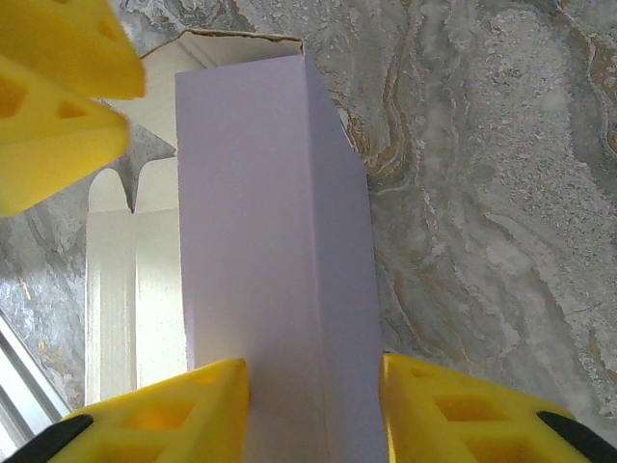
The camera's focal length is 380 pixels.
Measured sideways from the fingers, the position of the paper box at pixel x=280, y=286 is 0.009 m to the left.
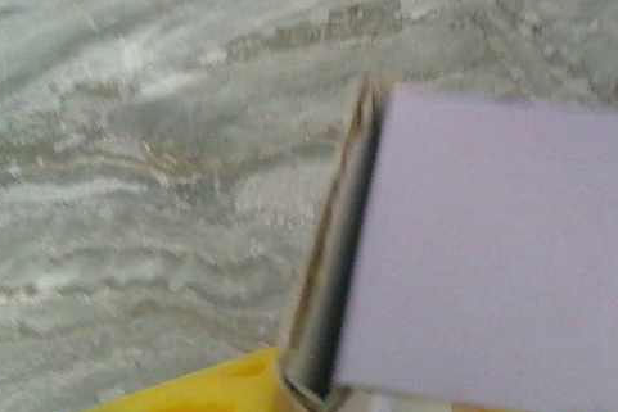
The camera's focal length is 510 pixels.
Measured sideways from the fingers, the position of the box at pixel x=559, y=263 is 0.019 m to the right.
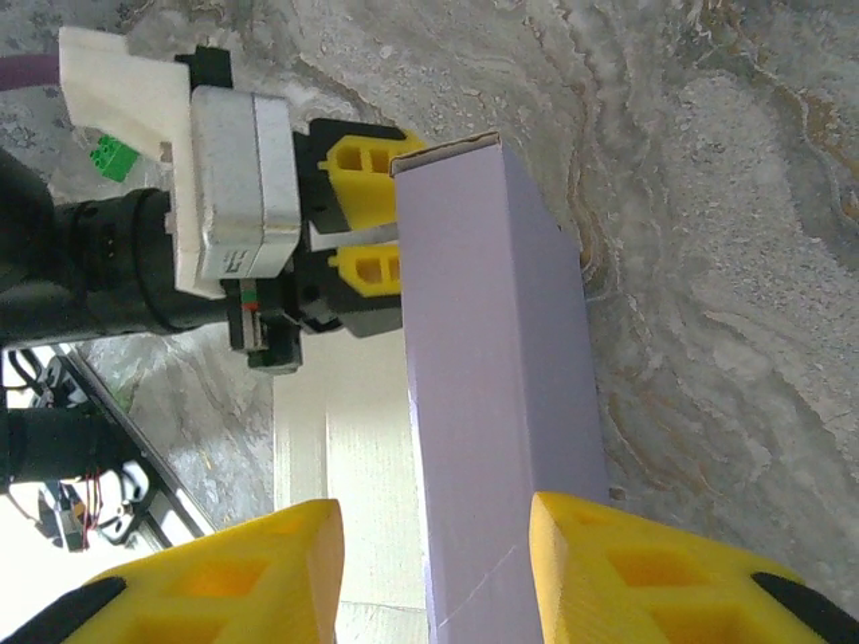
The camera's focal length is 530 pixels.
Measured sideways from the fingers, the position of the box at pixel x=502, y=392 is 0.020 m to the right.
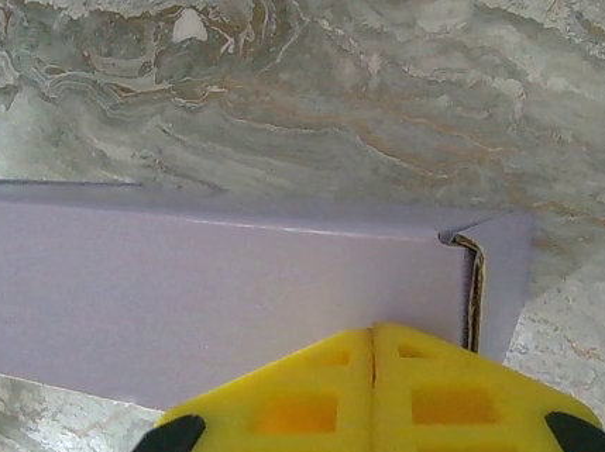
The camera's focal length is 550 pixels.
Measured sideways from the fingers, the position of the box at pixel x=145, y=294 is 0.048 m to the left.
